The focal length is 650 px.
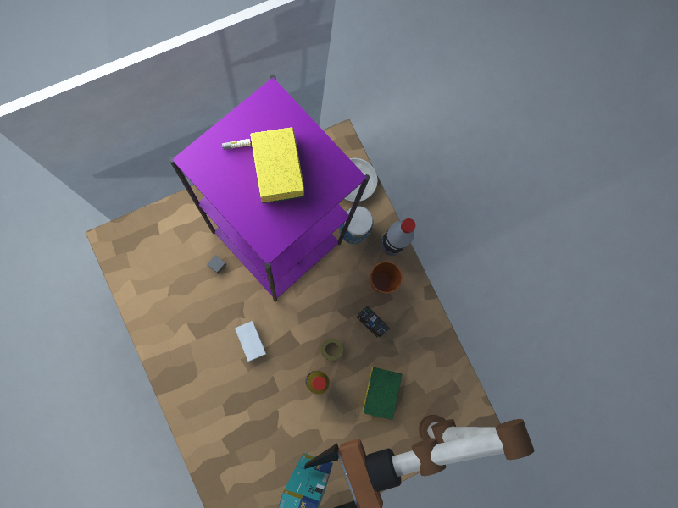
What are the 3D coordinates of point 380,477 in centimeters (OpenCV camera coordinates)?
(8.2, 43.9, 126.6)

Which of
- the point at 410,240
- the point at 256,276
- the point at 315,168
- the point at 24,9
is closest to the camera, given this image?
the point at 315,168

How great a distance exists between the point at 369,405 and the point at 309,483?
0.287m

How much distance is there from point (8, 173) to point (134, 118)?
1.057 m

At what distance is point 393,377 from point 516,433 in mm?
434

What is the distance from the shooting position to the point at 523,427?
1.164 m

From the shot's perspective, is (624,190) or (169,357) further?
(624,190)

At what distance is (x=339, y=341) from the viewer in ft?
5.113

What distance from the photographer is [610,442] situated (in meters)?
2.285

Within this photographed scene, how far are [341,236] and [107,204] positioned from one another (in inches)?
31.98

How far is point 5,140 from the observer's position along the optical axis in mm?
2297

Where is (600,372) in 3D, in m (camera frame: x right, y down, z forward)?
(0.940, 0.425, 2.324)

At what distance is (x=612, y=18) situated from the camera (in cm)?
256.2

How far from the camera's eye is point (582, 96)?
8.190 feet

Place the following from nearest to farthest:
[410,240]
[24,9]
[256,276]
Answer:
[410,240] < [256,276] < [24,9]

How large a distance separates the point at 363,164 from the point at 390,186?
753mm

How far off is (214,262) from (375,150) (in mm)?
1030

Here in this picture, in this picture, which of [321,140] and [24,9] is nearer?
[321,140]

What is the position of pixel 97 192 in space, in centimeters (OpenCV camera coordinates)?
(-67.4, -17.1, 180.1)

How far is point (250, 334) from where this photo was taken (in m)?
1.532

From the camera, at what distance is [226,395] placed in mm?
1536

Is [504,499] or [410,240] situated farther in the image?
[504,499]

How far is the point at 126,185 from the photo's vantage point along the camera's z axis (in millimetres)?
1854
